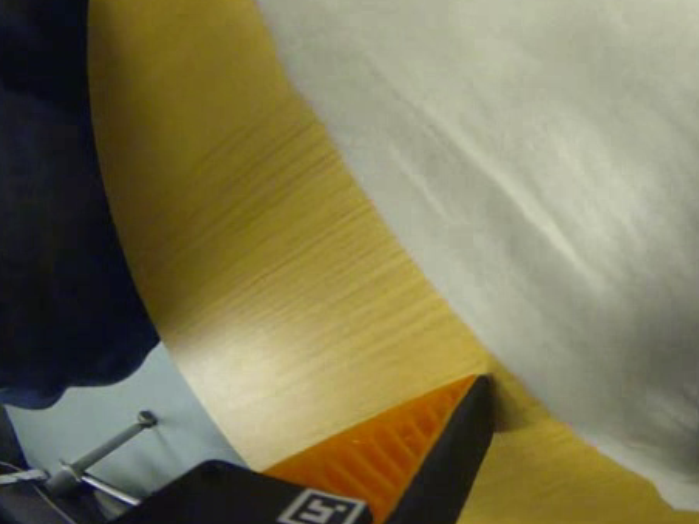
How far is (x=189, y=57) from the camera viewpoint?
0.205m

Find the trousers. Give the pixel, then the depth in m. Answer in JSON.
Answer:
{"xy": [676, 39], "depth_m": 0.112}

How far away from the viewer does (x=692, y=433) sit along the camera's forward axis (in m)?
0.128

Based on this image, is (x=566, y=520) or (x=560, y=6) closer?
(x=560, y=6)

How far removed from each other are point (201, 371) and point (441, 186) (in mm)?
147

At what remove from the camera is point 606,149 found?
129 mm

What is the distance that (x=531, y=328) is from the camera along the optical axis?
0.148m

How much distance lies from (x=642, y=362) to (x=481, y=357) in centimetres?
5.2

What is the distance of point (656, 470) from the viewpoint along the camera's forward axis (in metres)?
0.137

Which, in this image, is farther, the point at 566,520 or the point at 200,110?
the point at 200,110

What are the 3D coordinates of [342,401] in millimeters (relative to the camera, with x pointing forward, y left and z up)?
(183, 7, -58)

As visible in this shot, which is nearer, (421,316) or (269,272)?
(421,316)

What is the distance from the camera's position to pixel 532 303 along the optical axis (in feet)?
0.481

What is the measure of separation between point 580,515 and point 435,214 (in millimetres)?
136

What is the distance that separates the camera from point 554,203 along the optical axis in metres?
0.139

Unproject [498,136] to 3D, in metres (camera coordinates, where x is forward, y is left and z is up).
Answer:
(0.144, -0.045, 0.044)

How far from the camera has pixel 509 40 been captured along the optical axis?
0.454 feet

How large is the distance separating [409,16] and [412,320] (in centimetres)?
11.6
